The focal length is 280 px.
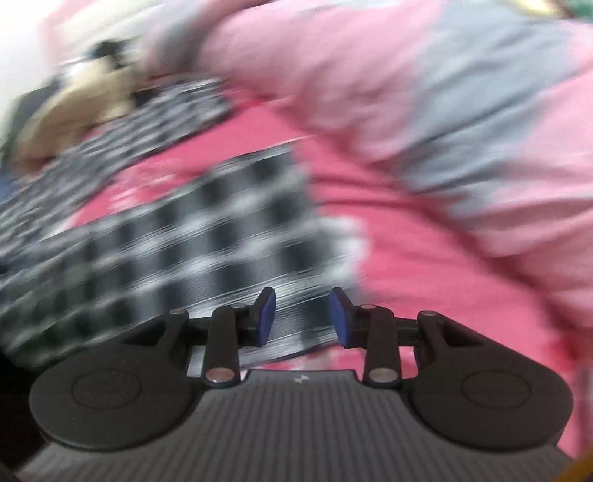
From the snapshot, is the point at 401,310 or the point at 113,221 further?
the point at 113,221

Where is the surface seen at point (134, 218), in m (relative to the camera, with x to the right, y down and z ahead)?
(-0.215, -0.039, 0.308)

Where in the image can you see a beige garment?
(85,96)

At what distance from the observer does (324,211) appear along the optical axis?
273 mm

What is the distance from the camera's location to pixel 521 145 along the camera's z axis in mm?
152

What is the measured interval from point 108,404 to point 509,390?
0.091 metres

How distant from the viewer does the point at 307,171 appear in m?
0.308

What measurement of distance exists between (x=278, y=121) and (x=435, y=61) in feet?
0.867

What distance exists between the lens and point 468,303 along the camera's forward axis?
0.665 ft

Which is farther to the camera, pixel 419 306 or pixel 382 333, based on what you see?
pixel 419 306

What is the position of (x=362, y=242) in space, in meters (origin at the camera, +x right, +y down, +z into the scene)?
(0.055, -0.006, 0.247)

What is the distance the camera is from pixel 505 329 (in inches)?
7.24

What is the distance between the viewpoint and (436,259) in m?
0.228

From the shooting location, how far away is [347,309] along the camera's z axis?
10.7cm

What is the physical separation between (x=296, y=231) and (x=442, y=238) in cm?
14.0

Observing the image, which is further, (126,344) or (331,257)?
(331,257)

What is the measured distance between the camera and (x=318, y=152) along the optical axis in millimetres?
331
